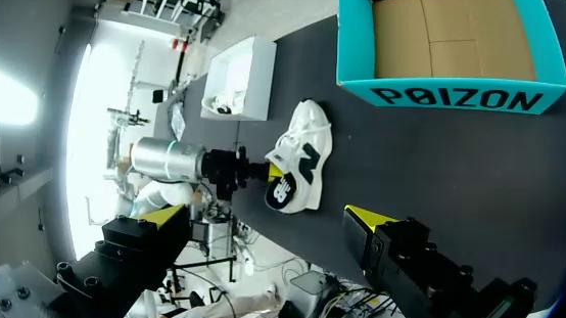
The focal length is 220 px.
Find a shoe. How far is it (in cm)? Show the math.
Location: (300, 152)
Edges: (285, 211), (310, 100)
Size in the image = √((310 - 285)² + (211 - 100)²) = 114 px
Physical size ≈ 28.2 cm
Depth = focal length × physical size / size in the image = 220 × 28.2 / 114 = 54.4 cm
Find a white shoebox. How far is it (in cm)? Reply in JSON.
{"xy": [239, 75], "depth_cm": 90.6}
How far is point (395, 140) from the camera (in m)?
0.392
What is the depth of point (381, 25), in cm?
42.2
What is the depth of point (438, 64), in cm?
31.6
